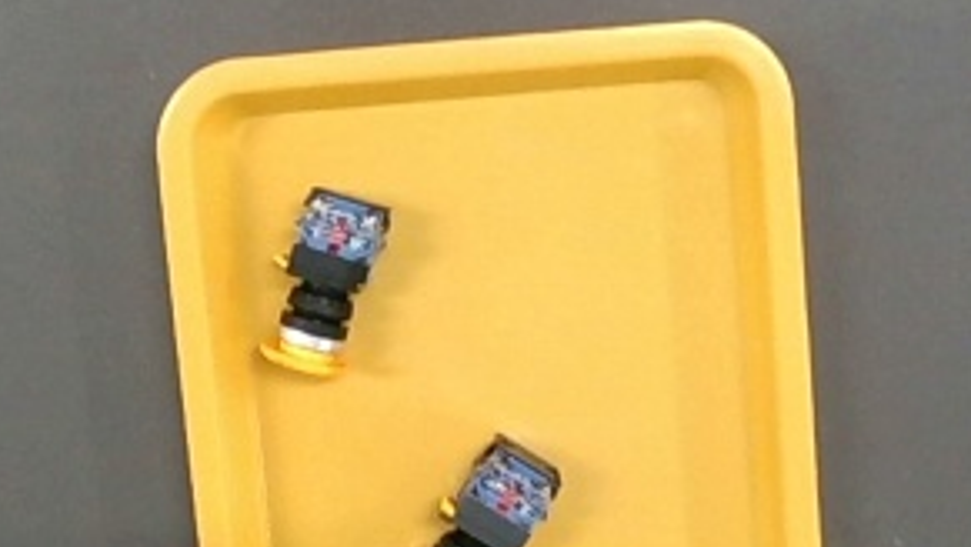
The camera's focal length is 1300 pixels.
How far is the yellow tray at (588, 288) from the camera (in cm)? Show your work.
Real size ≈ 26.4 cm
Edge pixels: (191, 448), (810, 399)
Size in the image = √((810 − 191)² + (448 − 399)²) = 621 px
Depth = focal length × real size ÷ size in the image = 1300 × 26.4 ÷ 621 = 55.3 cm
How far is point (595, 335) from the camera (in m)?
0.575
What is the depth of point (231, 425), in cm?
56.1
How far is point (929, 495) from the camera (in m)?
0.580
